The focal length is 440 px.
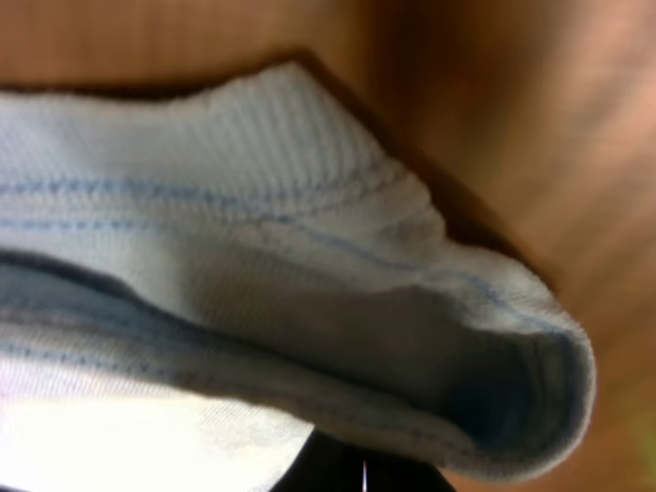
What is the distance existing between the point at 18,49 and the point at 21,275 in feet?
0.152

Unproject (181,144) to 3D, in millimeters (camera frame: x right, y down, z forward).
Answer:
(-19, -13, 60)

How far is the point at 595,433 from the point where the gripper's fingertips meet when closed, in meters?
0.057

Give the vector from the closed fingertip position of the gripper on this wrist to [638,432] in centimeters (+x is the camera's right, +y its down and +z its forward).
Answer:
(6.5, 0.9, 0.3)

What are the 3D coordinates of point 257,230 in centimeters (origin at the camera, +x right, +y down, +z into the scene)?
(-1.0, -0.2, 6.7)

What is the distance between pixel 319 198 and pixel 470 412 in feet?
0.188

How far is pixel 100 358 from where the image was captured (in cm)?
8.8

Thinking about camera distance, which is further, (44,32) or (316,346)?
(316,346)

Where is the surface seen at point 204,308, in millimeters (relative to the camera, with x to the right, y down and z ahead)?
(-22, 11, 83)

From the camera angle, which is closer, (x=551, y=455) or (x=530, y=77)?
(x=530, y=77)

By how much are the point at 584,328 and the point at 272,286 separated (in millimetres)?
56

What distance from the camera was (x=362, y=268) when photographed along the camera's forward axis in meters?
0.069

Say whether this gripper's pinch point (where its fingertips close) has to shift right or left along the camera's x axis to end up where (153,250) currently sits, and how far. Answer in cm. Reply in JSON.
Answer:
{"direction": "left", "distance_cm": 3.6}

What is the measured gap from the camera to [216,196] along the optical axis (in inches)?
2.52

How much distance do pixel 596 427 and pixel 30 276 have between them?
12.3 cm

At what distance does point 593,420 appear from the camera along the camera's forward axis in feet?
0.315

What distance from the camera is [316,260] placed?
2.73 inches

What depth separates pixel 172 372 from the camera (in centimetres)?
8.7

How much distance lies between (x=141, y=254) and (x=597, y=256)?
0.073 metres

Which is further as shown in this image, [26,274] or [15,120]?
[26,274]

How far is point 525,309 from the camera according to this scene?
0.228ft

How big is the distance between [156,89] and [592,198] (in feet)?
0.191

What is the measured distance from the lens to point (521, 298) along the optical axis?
0.068m

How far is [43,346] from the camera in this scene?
0.290ft
